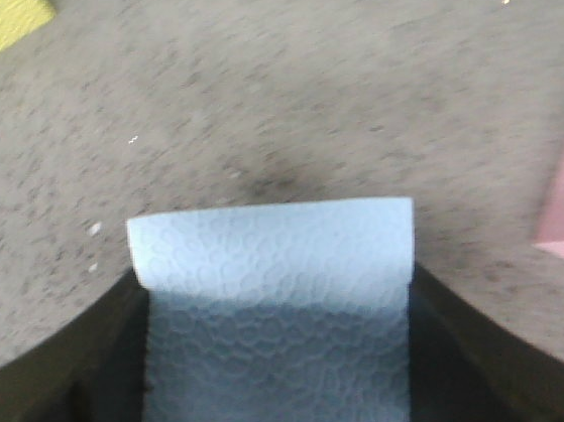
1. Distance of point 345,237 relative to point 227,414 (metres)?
0.042
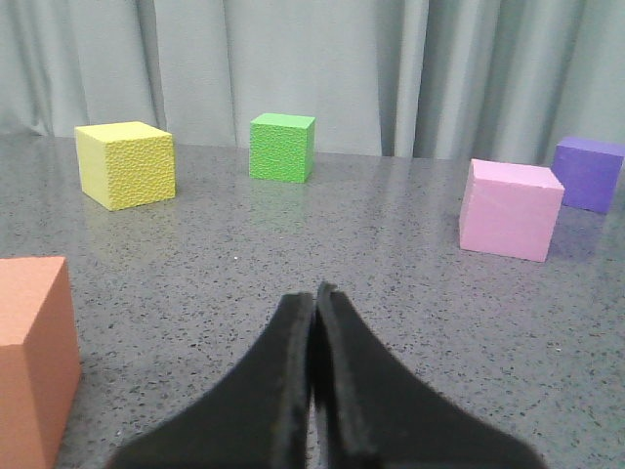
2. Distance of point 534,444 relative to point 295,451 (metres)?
0.178
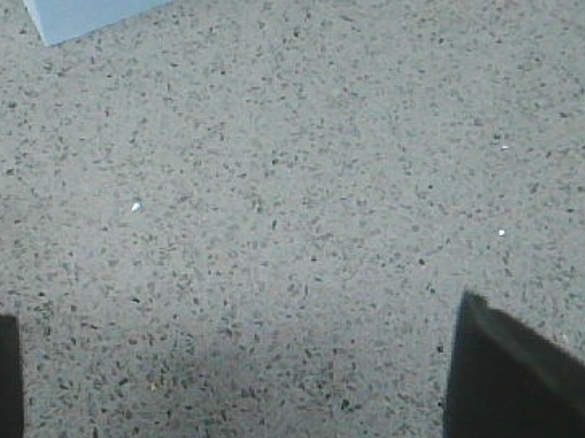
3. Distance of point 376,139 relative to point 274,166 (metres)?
0.044
